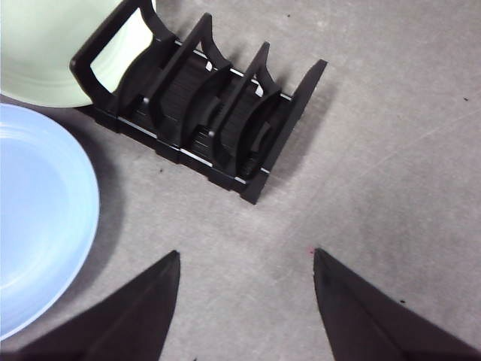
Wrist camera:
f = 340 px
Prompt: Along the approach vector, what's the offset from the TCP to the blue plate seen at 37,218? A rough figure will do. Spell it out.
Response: fifteen centimetres

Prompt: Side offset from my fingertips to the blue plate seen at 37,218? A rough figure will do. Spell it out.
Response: left: eighteen centimetres

